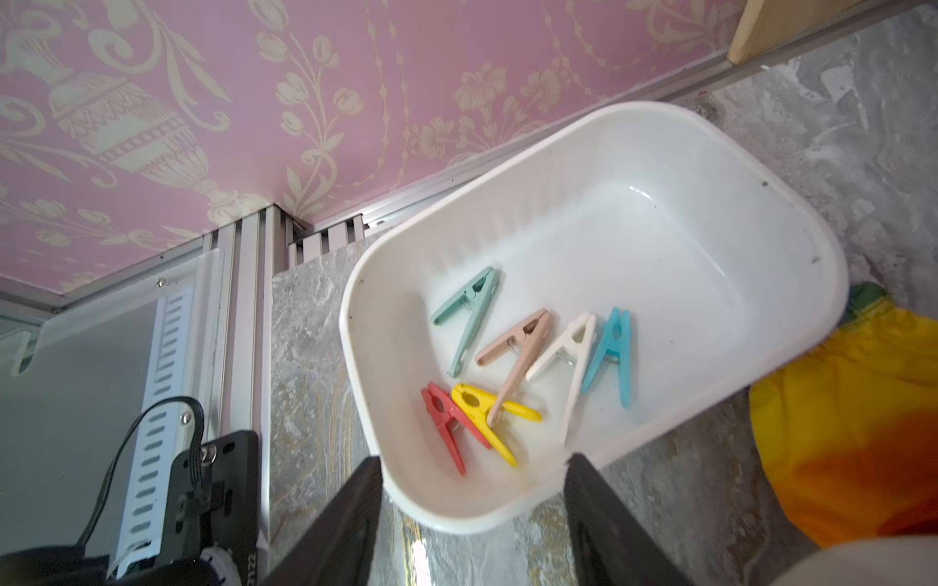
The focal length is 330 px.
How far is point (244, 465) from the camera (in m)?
0.24
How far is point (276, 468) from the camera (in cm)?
24.6
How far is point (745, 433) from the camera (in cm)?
18.6
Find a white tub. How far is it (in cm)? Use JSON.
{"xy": [660, 243], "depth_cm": 23.4}
